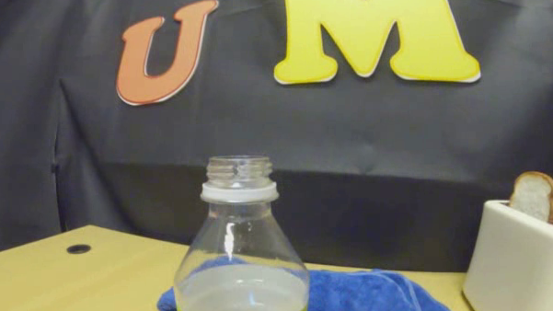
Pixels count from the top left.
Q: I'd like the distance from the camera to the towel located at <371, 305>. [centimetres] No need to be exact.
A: About 32 centimetres
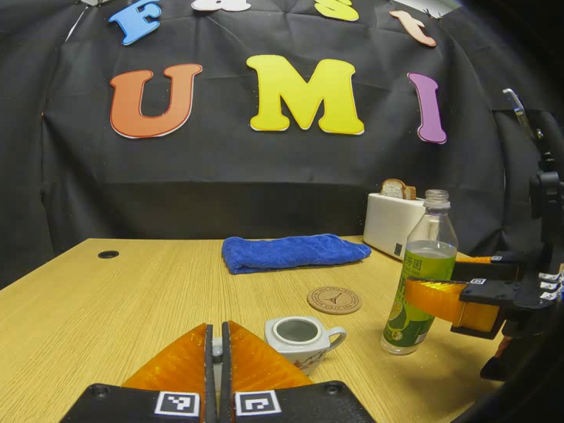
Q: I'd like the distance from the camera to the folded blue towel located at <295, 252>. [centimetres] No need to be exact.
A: About 52 centimetres
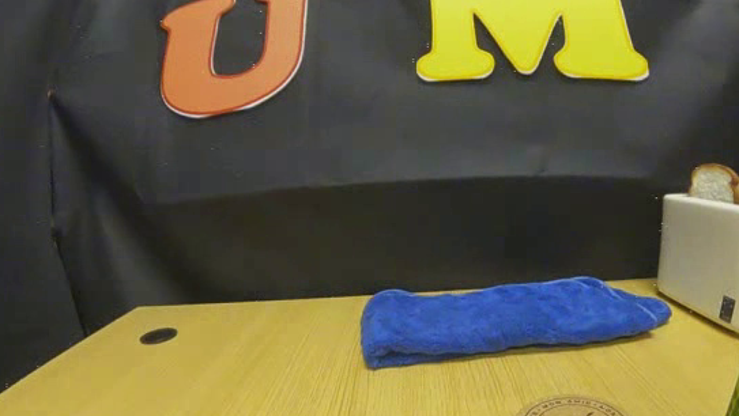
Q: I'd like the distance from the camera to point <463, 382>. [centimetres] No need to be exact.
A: About 33 centimetres
